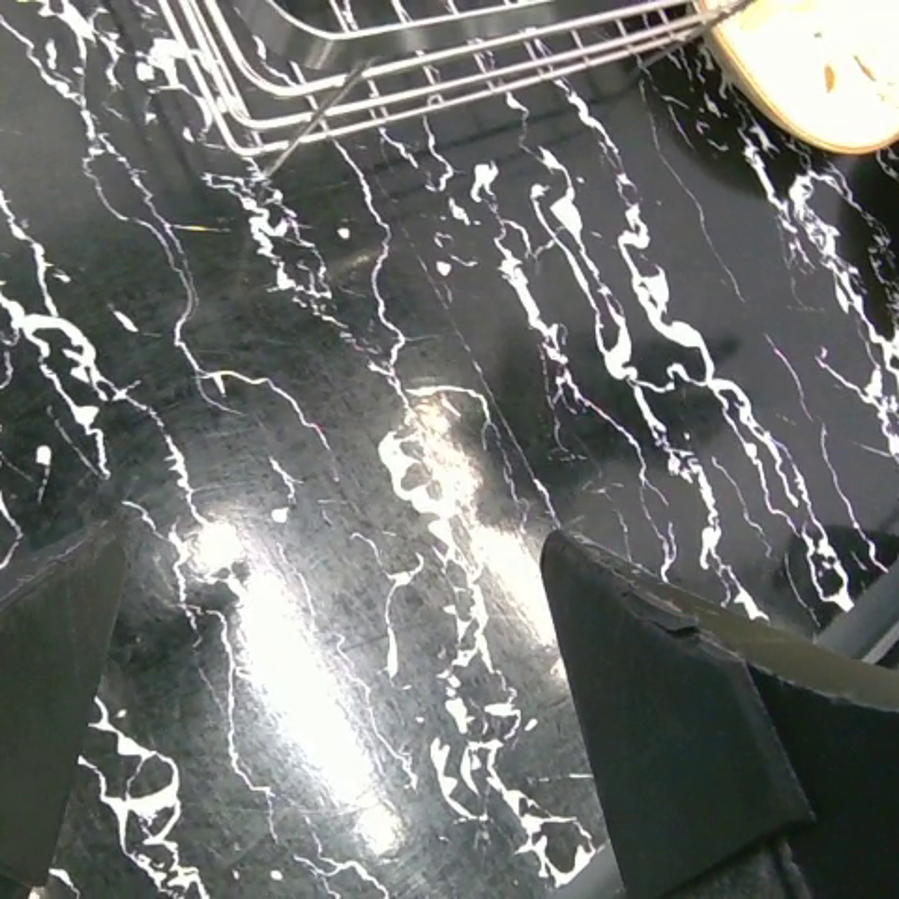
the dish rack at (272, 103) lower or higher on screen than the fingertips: higher
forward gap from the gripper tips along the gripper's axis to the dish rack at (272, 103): 23.8 cm
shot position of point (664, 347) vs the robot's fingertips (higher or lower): higher
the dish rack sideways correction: left 3.1 cm
